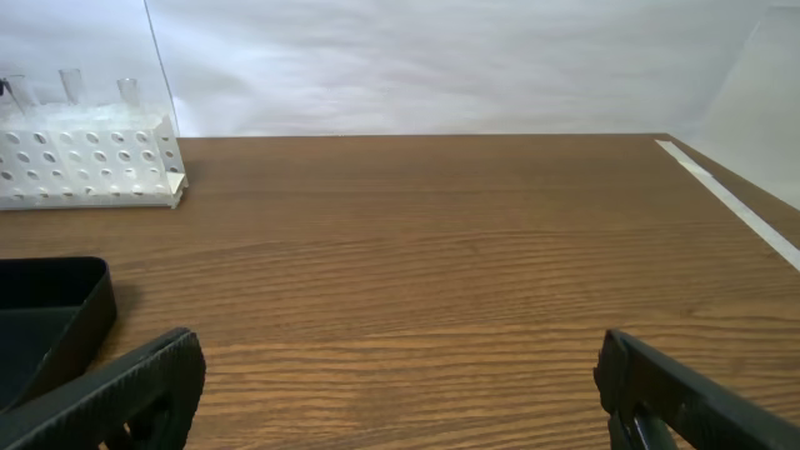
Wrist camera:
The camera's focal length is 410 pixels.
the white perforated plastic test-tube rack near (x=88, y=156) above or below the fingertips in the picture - above
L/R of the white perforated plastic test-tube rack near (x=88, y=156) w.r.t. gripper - left
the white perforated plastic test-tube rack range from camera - 39.3 cm
